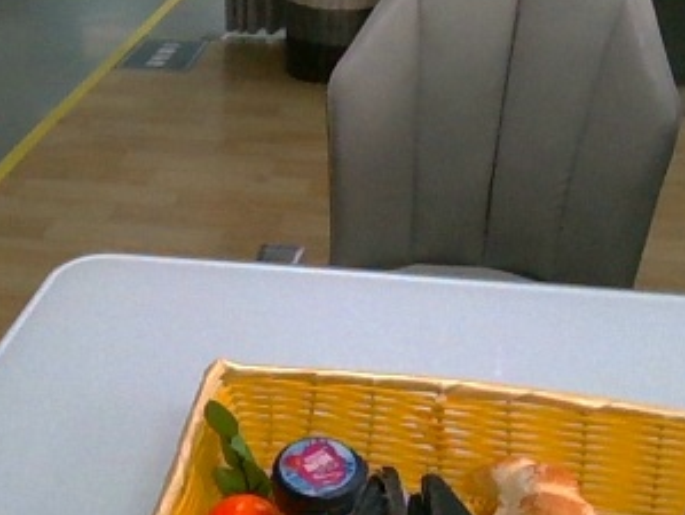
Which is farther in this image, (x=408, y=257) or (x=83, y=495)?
(x=408, y=257)

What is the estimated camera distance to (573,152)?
1.085 m

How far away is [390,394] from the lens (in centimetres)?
56.5

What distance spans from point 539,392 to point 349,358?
201mm

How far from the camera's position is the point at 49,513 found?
564 mm

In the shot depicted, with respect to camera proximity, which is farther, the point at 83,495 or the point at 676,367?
the point at 676,367

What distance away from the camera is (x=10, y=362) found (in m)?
0.711

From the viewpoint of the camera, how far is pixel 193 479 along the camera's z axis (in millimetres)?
498

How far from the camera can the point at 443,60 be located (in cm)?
109.3

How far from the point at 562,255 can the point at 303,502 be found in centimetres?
75.1

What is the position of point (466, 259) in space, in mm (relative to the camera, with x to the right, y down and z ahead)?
(160, 4, 1196)

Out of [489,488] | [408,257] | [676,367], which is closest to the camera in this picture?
[489,488]

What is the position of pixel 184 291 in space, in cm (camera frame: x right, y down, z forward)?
(-14.0, 3.1, 80.7)

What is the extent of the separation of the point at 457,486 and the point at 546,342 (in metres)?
0.225

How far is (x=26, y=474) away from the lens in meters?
0.597

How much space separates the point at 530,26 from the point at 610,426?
24.82 inches

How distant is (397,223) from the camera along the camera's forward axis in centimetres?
118.2

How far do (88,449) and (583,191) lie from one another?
688 mm

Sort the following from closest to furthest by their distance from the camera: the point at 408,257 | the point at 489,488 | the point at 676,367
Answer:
the point at 489,488 → the point at 676,367 → the point at 408,257

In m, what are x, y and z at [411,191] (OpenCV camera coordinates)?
(0.086, -0.082, 1.160)

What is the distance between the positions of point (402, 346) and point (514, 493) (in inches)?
9.57

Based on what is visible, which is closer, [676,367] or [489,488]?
[489,488]

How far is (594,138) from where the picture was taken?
3.484 feet
